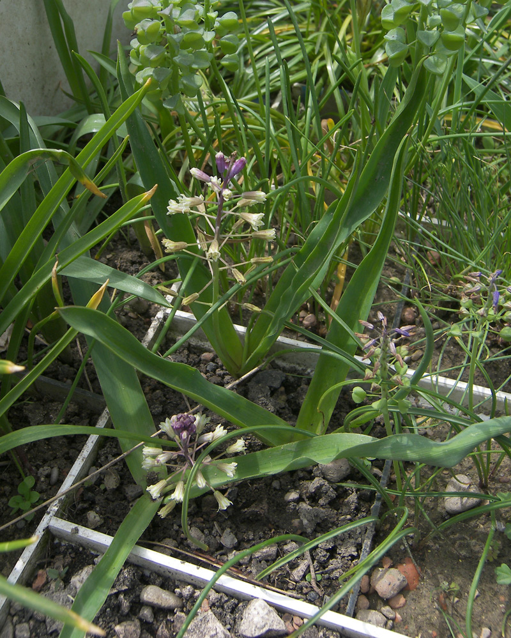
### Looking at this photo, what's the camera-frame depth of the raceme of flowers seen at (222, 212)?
18.2 inches

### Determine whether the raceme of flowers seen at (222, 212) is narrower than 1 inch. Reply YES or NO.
NO

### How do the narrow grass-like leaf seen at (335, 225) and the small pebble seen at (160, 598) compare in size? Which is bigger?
The narrow grass-like leaf

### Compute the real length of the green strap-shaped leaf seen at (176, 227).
9.4 inches

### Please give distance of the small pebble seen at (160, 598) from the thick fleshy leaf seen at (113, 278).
8.2 inches

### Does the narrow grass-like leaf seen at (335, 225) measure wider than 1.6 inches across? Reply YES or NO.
NO

